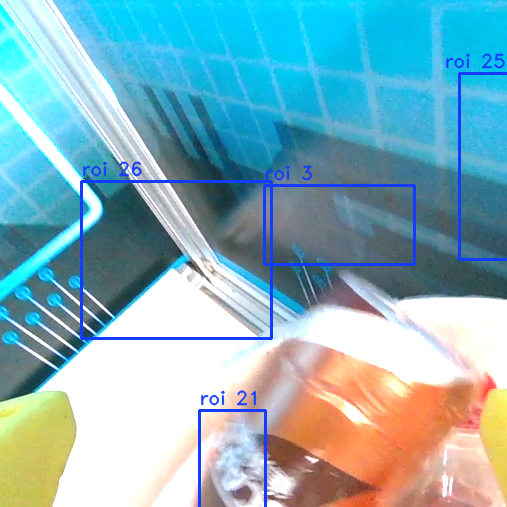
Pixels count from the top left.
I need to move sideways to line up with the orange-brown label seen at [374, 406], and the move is 2.9 centimetres right.
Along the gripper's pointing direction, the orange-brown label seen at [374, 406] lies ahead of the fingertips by 2.2 centimetres.
